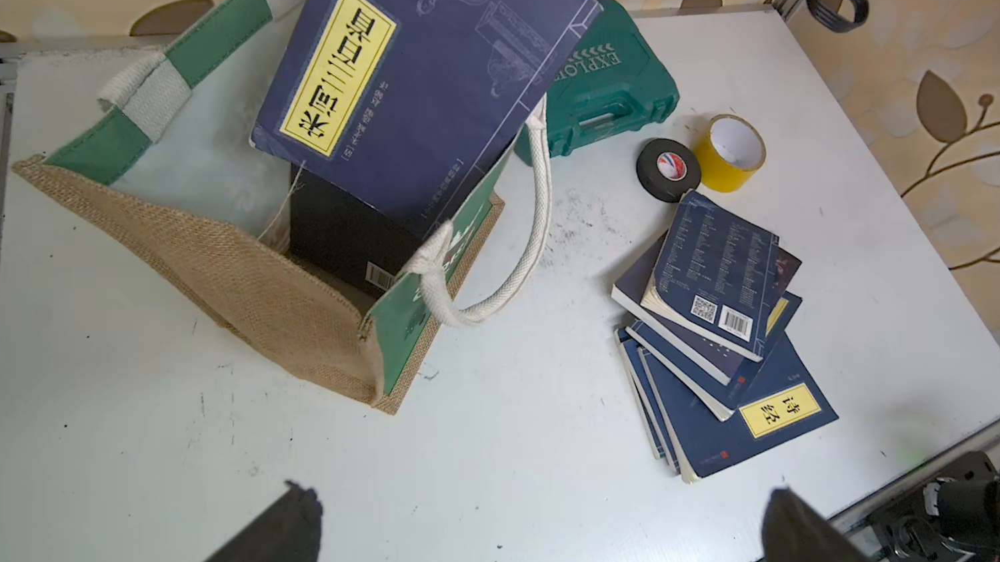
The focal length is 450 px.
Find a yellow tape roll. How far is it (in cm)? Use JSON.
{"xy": [728, 152], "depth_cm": 61.3}
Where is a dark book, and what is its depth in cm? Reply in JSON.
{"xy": [715, 274], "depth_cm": 50.3}
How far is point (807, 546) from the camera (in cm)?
8.0
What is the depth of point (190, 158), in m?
0.287
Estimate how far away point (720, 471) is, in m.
0.467
